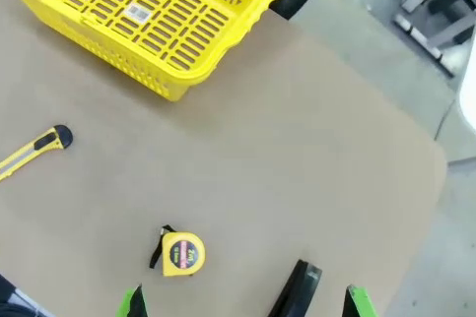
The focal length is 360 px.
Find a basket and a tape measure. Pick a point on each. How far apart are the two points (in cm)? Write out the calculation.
Basket: pixel (159, 8), depth ~ 51.4 cm
Tape measure: pixel (183, 252), depth ~ 47.3 cm
Difference across the image ~ 37.7 cm
Depth difference = 51.4 - 47.3 = 4.1 cm
Total distance = sqrt(difference across the image**2 + depth difference**2) = sqrt(37.7**2 + 4.1**2) = 37.9 cm
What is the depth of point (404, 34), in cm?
176.7
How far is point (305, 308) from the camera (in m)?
0.479
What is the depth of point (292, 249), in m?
0.530
